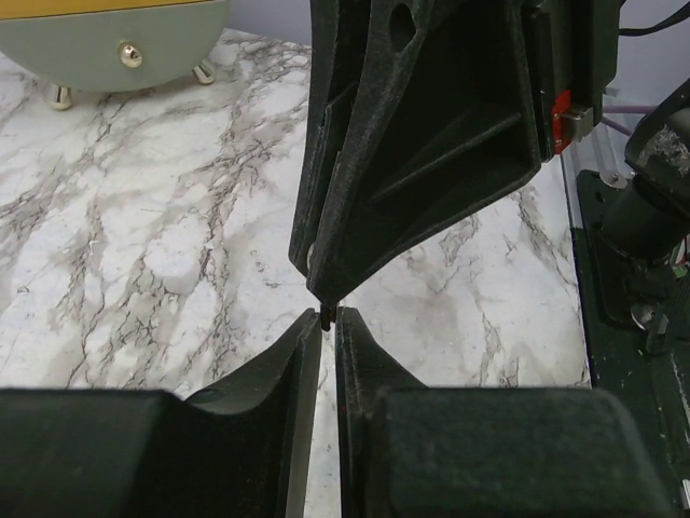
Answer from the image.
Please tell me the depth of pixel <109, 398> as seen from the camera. Around 33 millimetres.
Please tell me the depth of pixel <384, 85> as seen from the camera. Around 99 millimetres.
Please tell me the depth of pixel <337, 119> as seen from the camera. Around 117 millimetres.
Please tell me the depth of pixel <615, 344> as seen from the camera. Around 329 millimetres.
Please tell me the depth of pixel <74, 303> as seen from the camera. Around 300 millimetres.
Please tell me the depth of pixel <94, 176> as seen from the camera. Around 381 millimetres.
